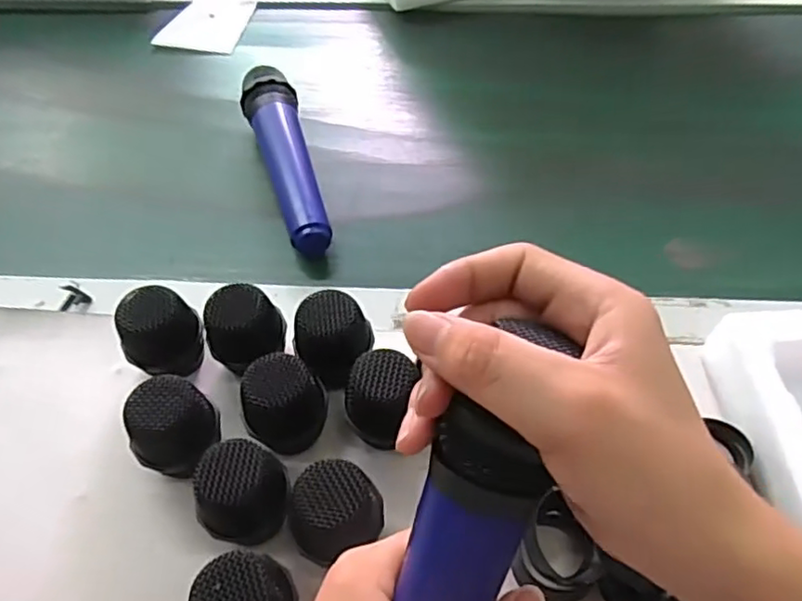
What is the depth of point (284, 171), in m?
0.50
